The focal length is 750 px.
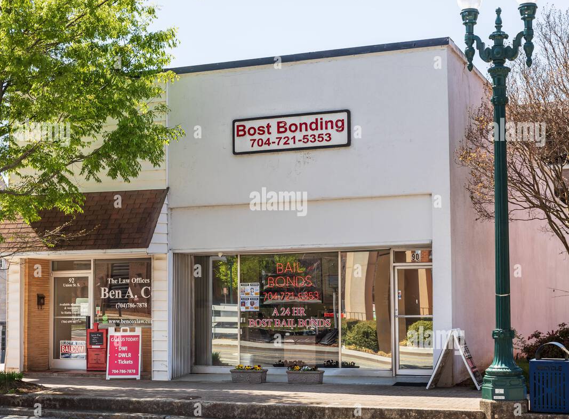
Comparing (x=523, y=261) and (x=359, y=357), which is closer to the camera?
(x=359, y=357)

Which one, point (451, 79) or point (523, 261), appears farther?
point (523, 261)

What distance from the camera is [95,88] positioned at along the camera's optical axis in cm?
1367

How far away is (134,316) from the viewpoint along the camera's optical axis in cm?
1619

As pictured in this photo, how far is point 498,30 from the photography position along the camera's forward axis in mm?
10705

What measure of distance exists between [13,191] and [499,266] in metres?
8.83

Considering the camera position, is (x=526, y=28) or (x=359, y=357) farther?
(x=359, y=357)

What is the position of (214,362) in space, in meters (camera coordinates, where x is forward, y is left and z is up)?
(16.13, 1.52, -3.31)

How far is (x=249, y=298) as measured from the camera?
52.0 feet

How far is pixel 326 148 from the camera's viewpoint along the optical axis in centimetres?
1481

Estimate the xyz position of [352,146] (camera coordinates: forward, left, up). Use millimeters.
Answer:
(14677, -1337, 1232)

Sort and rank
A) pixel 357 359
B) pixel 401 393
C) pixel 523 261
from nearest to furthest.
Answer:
pixel 401 393
pixel 357 359
pixel 523 261

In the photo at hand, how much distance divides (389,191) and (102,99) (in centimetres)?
563

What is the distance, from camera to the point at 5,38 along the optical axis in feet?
40.8

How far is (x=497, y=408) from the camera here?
10.1 m

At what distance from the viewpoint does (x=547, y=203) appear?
16.8 m

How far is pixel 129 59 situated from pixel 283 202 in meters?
4.11

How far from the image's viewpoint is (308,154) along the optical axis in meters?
14.9

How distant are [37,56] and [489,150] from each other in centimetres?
873

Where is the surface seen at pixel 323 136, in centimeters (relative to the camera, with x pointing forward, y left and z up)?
(1486, -77, 145)

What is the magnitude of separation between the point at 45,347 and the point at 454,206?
970 cm

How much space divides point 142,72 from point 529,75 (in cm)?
756

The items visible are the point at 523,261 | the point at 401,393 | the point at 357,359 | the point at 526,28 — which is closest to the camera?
the point at 526,28
